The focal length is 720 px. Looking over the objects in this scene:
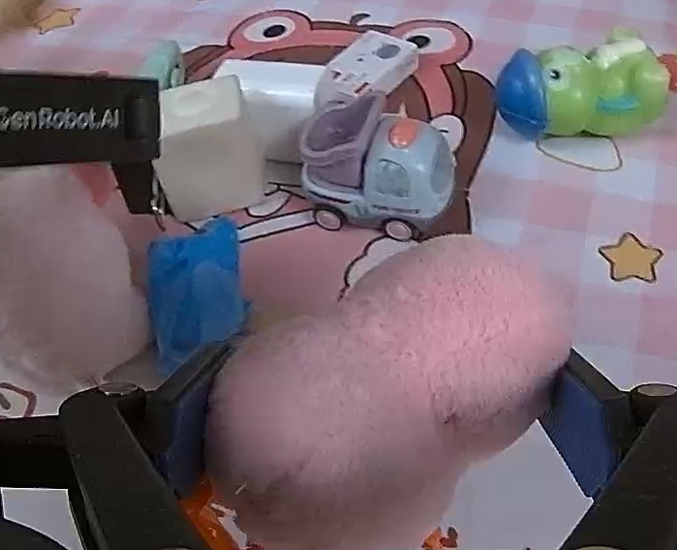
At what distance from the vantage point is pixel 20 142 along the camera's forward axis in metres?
0.137

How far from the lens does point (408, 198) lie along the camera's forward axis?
271 millimetres

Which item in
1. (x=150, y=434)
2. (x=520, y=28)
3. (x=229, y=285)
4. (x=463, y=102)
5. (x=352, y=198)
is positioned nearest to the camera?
(x=150, y=434)

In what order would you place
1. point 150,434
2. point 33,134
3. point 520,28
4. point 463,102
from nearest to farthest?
1. point 150,434
2. point 33,134
3. point 463,102
4. point 520,28

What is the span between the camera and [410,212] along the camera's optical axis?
0.276 m

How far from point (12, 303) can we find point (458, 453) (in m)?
0.155

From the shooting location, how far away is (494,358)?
0.113 metres

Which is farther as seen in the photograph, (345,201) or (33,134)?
(345,201)

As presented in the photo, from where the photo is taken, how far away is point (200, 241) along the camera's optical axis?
0.818ft

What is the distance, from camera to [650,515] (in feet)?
0.214

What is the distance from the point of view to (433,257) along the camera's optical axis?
12.5 centimetres

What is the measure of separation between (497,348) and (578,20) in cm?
33.0

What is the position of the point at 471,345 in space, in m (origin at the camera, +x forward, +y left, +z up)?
(0.113, -0.021, -0.011)

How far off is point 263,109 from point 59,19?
0.829 feet

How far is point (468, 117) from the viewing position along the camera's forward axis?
0.334 meters

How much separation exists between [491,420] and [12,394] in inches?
8.35

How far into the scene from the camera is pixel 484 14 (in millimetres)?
394

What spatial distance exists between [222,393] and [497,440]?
0.149ft

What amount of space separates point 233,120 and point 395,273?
169 mm

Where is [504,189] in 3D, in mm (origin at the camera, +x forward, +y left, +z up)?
(301, -70, 36)

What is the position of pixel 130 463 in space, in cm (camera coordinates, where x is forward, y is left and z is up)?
(7.9, 2.4, -2.2)

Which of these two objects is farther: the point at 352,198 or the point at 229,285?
the point at 352,198

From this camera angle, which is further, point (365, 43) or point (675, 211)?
point (365, 43)
